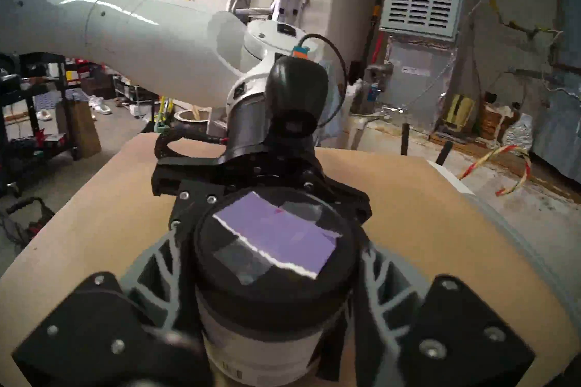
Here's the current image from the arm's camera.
[request] Determine the length of the lilac rectangular swatch. Tell me briefly.
[reply] It comes to about 49 millimeters.
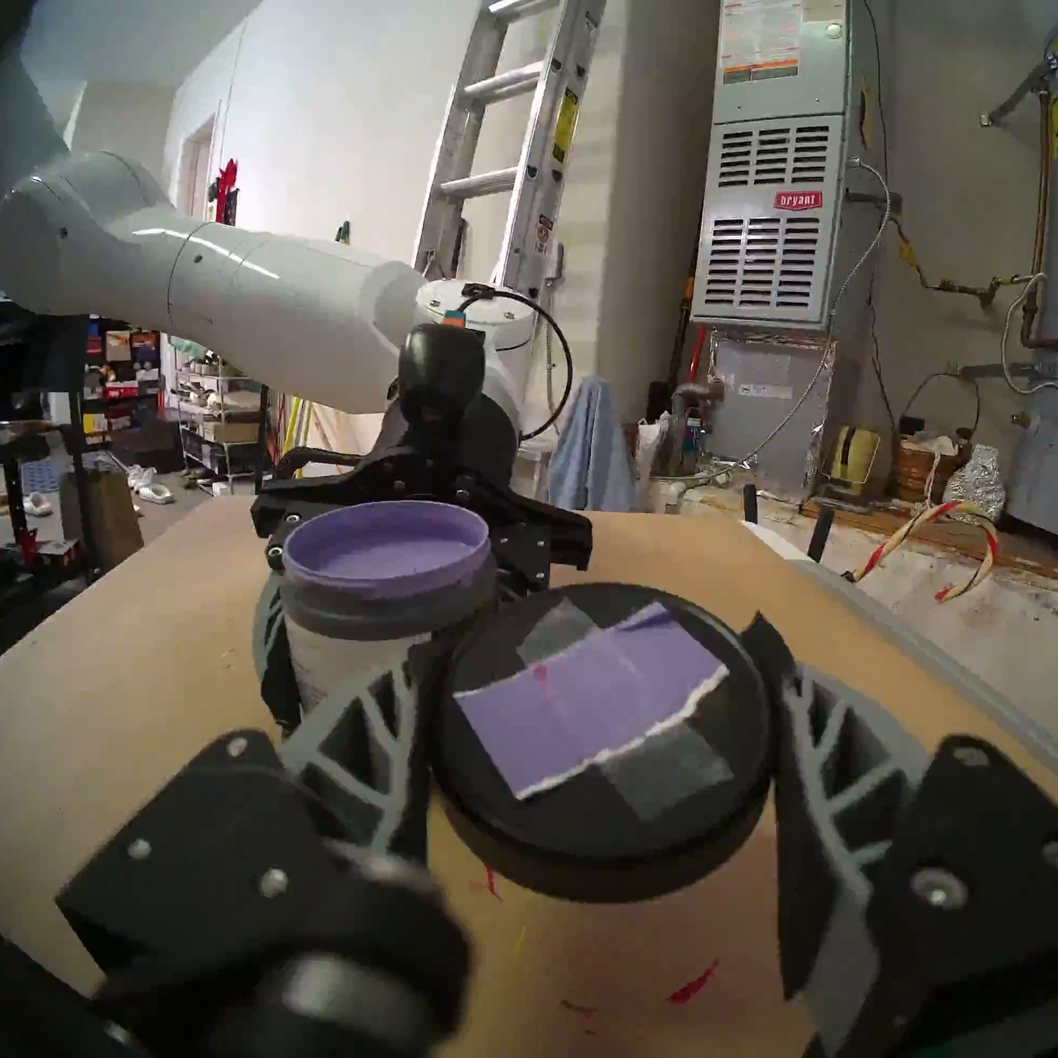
[request] Determine the length of the taped lilac swatch located at (635, 678). Tell me briefly.
[reply] It comes to about 48 millimeters.
